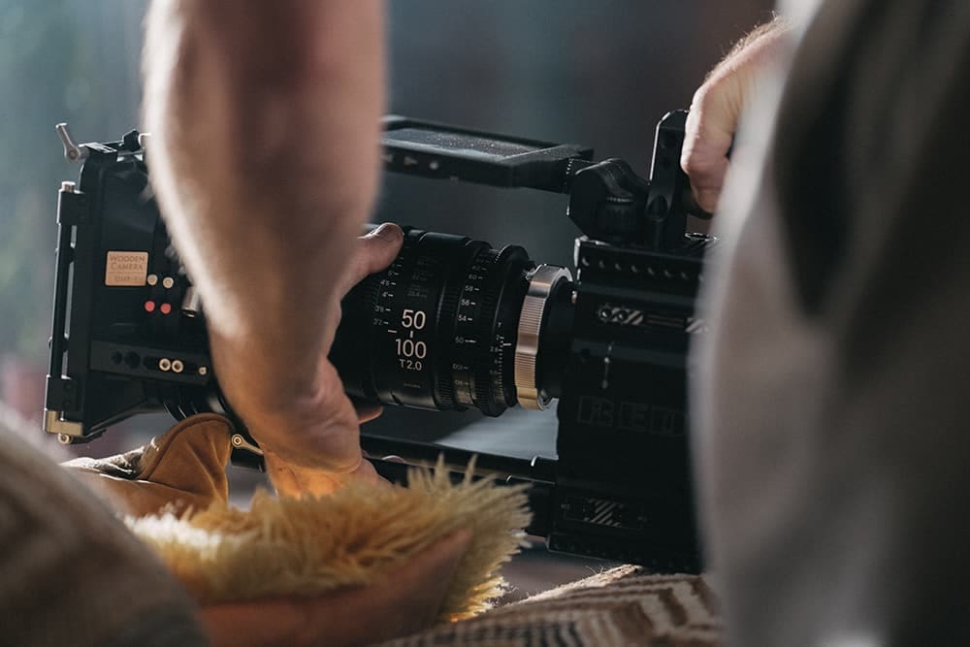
Query: Less than 670 millimetres from the camera: is that where the camera lens is?
1. No
2. Yes
Result: 1. No
Query: What's the length of the vector from the cinema camera at pixel (433, 330) to the camera lens at pixel (453, 328)?
Result: 12 millimetres.
Query: Is the cinema camera nearer than 700 millimetres to the camera or not?
1. No
2. Yes
Result: 1. No
Query: Which is the far one, the spot at (917, 373) or the camera top handle?
1. the spot at (917, 373)
2. the camera top handle
Result: 2. the camera top handle
Query: Is the spot at (133, 325) less than 700 millimetres out from the lens?
1. Yes
2. No
Result: 2. No
Query: What's the distance to the spot at (787, 528) from the camera position?
1. 4394 millimetres
2. 575 millimetres
3. 2231 millimetres
4. 1132 millimetres
Result: 2. 575 millimetres
Query: What depth would a depth sensor at the camera report for the spot at (193, 46)?
1. 1321 millimetres
2. 215 millimetres
3. 721 millimetres
4. 394 millimetres
Result: 3. 721 millimetres
